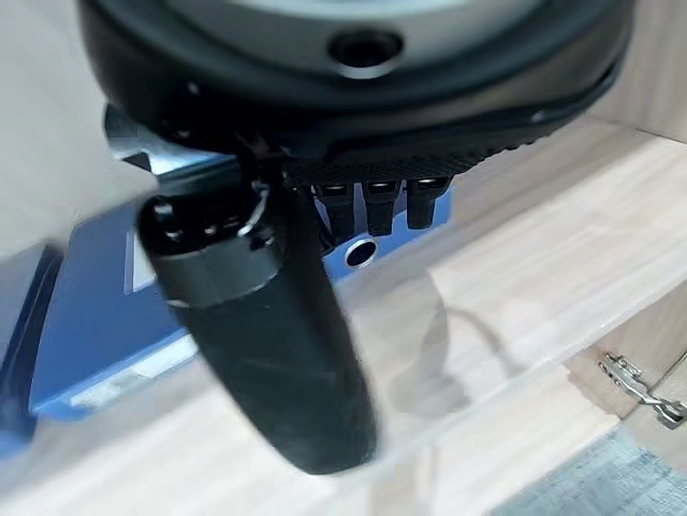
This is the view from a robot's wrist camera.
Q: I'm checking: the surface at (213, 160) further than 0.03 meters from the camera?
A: Yes
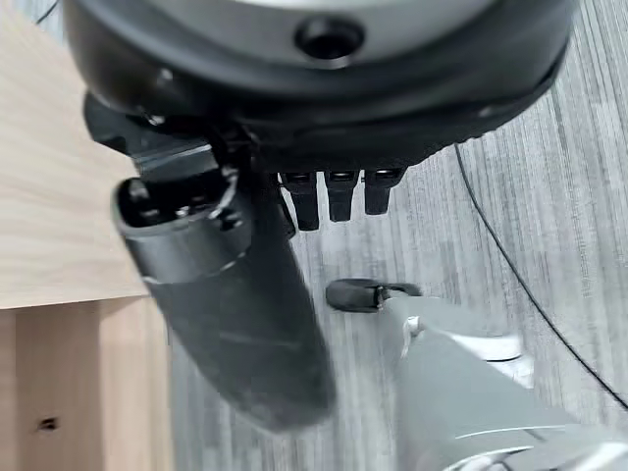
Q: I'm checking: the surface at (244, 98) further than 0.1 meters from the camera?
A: No
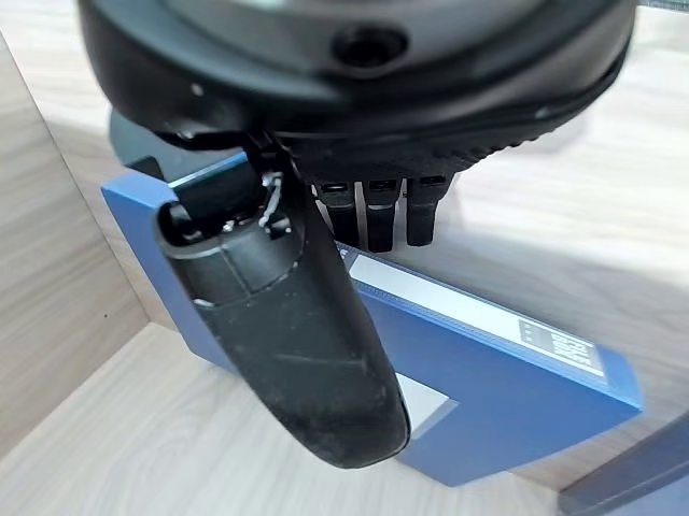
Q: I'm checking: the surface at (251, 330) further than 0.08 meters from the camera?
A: No
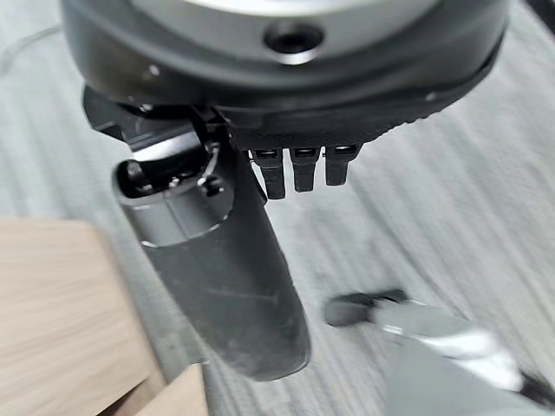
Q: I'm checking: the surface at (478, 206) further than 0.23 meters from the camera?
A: Yes
